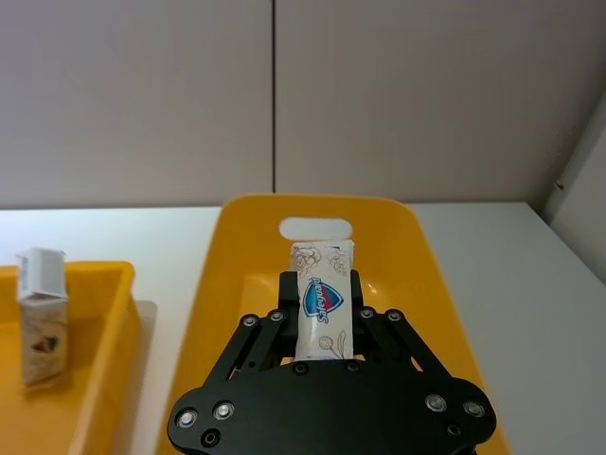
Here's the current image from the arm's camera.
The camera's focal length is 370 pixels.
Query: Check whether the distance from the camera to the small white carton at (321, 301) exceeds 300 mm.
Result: Nope
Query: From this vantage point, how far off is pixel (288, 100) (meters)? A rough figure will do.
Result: Close to 0.48 m.
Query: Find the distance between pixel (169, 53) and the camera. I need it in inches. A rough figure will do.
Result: The camera is 17 in from pixel (169, 53).
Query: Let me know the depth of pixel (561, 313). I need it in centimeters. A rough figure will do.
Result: Estimated at 47 cm.
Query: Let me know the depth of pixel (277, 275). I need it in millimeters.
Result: Roughly 460 mm.
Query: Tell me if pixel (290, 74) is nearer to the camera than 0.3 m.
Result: Nope
